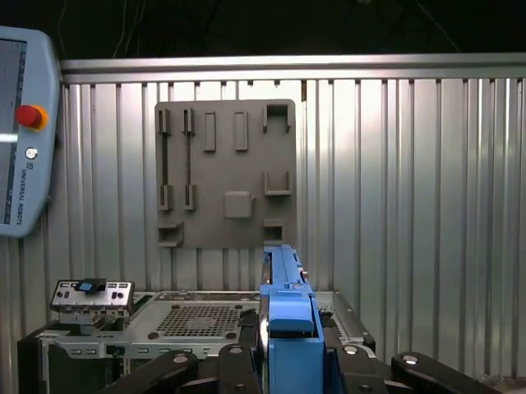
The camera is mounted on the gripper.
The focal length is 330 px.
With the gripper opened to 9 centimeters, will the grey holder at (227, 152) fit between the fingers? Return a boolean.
False
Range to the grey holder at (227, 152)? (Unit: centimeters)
48 centimeters.
